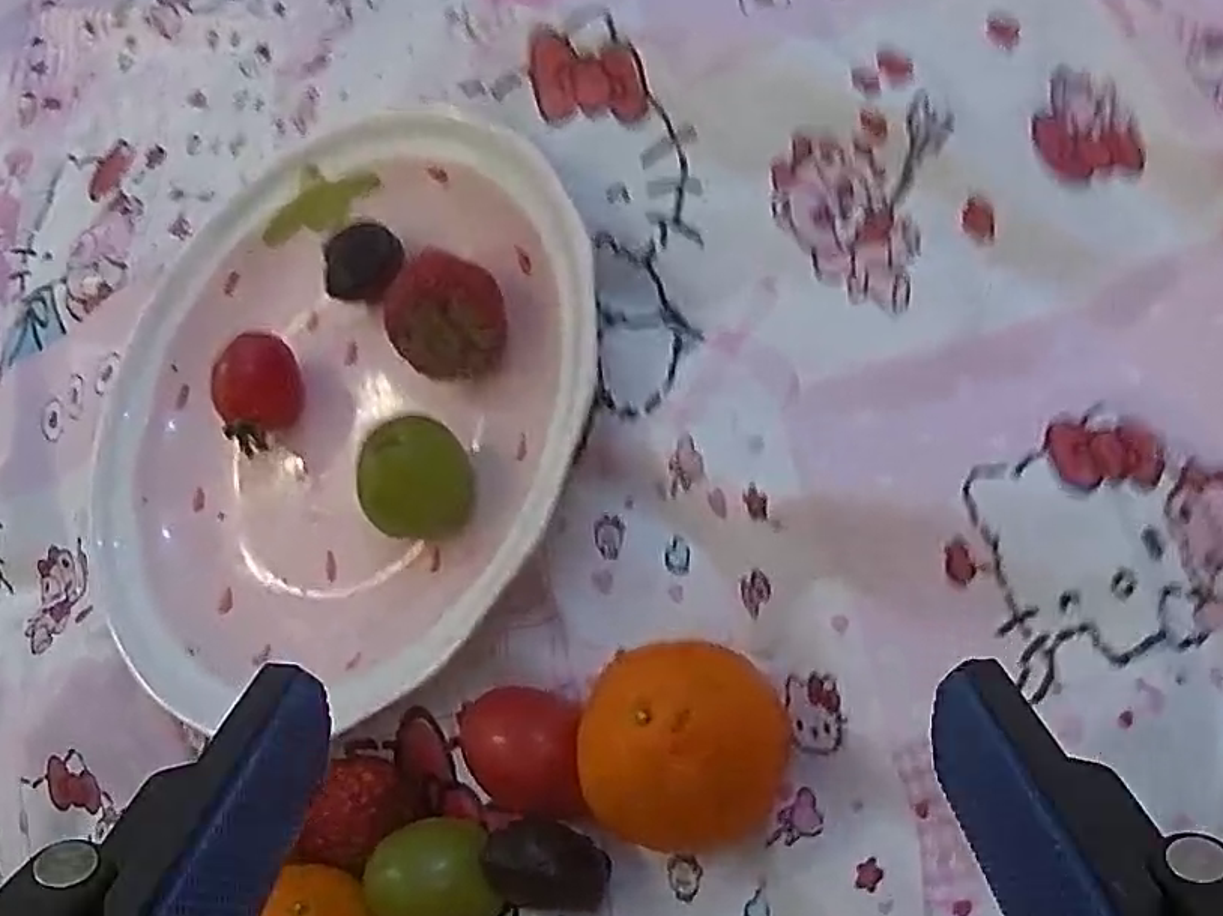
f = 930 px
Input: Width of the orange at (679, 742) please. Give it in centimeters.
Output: My estimate is 4.1 cm.
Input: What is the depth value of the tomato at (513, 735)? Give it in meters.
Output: Around 0.195 m.
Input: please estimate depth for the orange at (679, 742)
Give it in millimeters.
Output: That's 165 mm.
